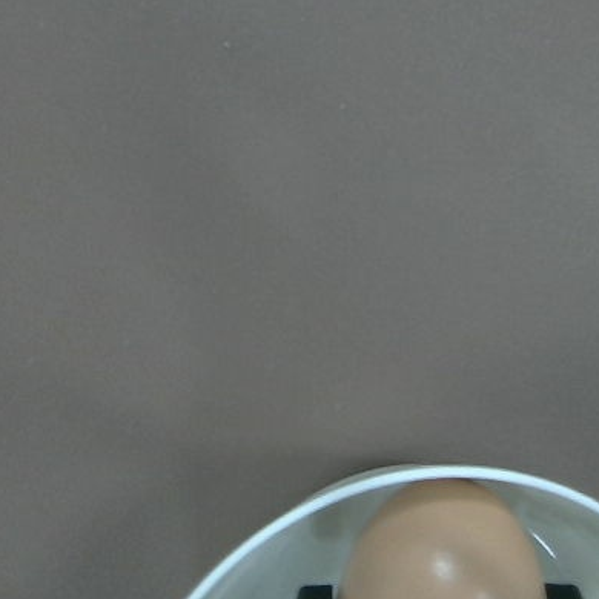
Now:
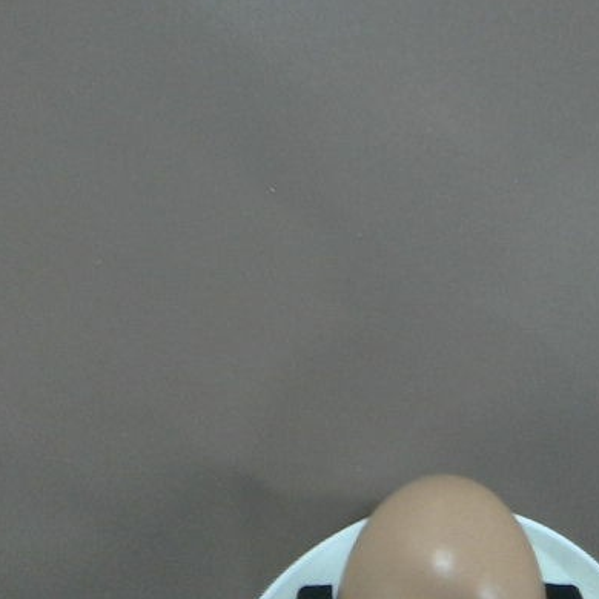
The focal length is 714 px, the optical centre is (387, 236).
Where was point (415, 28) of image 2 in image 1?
out of view
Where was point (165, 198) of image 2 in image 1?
[84, 54]
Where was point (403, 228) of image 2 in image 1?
[401, 100]
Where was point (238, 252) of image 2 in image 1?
[184, 127]
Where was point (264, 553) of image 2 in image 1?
[218, 515]
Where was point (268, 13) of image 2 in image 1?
out of view
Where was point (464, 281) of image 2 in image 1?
[480, 171]
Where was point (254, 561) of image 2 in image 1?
[204, 524]
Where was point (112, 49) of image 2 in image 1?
out of view
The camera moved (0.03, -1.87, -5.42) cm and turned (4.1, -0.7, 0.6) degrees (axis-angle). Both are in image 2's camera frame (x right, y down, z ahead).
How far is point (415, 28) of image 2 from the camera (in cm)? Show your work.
In image 1: out of view, so can't triangulate
Estimated depth ≈ 24.4 cm
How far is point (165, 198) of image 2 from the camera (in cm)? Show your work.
In image 1: (84, 54)
Lens distortion: small
Without the rotation = (84, 54) rotated by (-4.1, 0.7, -0.6) degrees = (97, 111)
Disparity in y = 111 - 198 = -87 px
Pixels from centre = 111 - 236 = -125 px
Depth = (focal length · move down - pixels from centre · move ahead) / disparity = (714 · (-1.87) - (-125) · (-5.42)) / (-87) = (-1335.18 - 677.5) / (-87) = -2012.68 / (-87) = 23.1 cm
